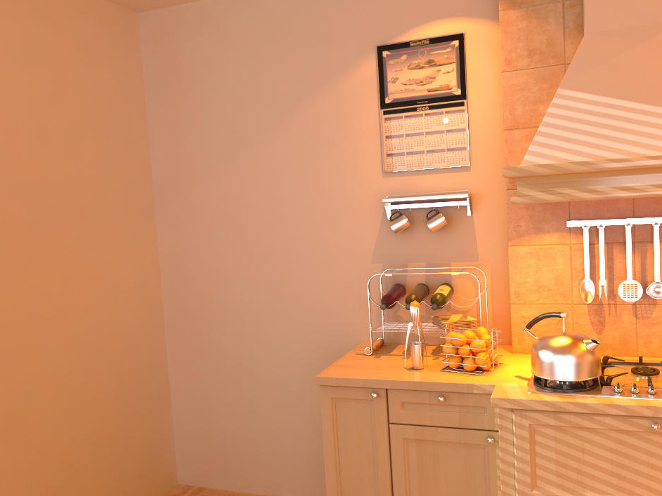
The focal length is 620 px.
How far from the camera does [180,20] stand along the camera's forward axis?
3.37 m

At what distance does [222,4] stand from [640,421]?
2.73m

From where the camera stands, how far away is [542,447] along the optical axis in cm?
215

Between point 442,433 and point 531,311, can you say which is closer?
point 442,433

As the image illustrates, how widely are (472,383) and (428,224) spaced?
32.5 inches

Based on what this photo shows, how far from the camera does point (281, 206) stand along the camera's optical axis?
3.25m

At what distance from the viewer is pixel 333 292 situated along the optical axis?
3189mm

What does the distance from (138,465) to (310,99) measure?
7.02 ft

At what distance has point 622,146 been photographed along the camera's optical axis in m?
2.08

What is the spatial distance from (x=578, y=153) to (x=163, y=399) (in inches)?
102

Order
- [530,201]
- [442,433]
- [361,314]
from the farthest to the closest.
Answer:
[361,314] > [442,433] > [530,201]

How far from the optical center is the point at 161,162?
350 centimetres

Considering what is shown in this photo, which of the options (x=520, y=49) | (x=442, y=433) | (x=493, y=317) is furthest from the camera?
(x=493, y=317)

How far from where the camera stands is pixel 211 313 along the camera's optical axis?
3468 millimetres

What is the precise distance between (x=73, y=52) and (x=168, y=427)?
2081 mm

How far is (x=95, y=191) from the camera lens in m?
3.11

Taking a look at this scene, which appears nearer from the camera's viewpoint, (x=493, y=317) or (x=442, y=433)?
(x=442, y=433)

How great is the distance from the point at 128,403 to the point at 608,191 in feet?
8.35

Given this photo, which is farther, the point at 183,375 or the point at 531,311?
the point at 183,375

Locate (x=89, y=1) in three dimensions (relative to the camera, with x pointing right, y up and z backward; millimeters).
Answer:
(-1199, 1226, -3121)

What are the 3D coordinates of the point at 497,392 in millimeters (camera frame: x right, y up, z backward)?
(597, -518, -2217)

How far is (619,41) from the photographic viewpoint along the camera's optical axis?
87.9 inches

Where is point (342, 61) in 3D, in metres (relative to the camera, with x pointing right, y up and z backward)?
(0.06, 0.92, -3.06)
